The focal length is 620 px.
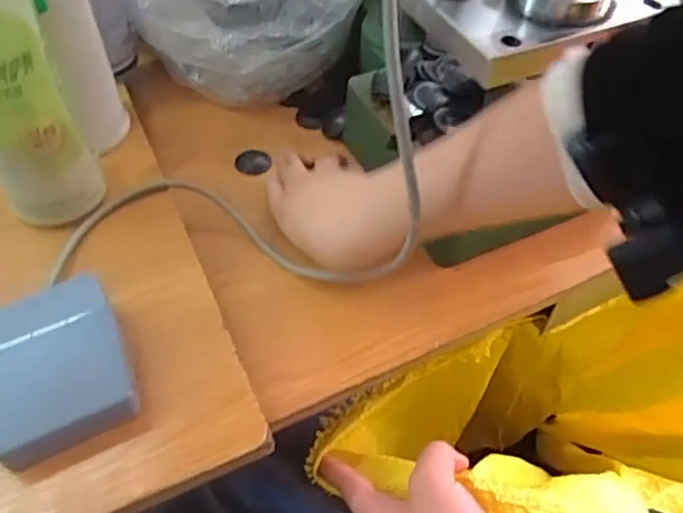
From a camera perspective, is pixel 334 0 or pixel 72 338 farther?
pixel 334 0

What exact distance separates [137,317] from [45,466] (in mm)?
95

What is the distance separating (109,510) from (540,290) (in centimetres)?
29.1

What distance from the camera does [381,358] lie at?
0.38m

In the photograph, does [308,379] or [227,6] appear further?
[227,6]

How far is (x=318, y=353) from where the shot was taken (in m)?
0.38

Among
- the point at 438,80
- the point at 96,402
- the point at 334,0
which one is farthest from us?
the point at 334,0

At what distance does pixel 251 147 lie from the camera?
19.65 inches

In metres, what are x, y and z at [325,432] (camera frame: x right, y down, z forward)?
(-0.010, 0.116, 0.405)

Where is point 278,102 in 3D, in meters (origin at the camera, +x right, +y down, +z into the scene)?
(-0.055, -0.133, 0.531)

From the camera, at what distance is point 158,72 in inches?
21.83

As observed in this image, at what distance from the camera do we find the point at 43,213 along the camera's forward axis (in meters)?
0.40

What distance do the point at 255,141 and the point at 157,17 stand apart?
117 mm

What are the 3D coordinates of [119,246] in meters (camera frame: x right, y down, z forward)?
(-0.146, -0.007, 0.405)

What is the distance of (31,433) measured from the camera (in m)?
0.30

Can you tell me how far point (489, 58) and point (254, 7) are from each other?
0.23 metres

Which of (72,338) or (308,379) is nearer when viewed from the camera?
(72,338)

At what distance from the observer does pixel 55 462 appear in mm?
312

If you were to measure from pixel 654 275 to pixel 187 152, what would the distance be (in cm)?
35.8

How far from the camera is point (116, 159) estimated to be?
1.510ft

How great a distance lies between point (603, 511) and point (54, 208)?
0.38 m

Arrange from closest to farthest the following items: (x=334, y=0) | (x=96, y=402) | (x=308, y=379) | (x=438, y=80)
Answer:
(x=96, y=402), (x=308, y=379), (x=438, y=80), (x=334, y=0)

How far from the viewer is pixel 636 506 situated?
0.39 metres
